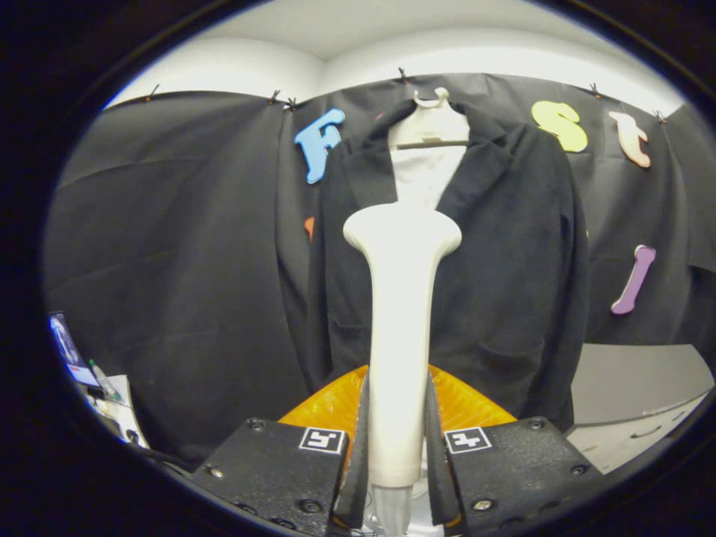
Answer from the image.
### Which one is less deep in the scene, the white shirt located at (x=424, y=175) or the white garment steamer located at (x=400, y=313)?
The white garment steamer

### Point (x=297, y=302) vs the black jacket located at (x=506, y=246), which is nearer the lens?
The black jacket located at (x=506, y=246)

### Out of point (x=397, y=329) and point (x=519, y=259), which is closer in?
Point (x=397, y=329)

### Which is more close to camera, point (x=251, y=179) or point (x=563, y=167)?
Point (x=563, y=167)

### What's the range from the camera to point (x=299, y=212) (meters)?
0.989 m

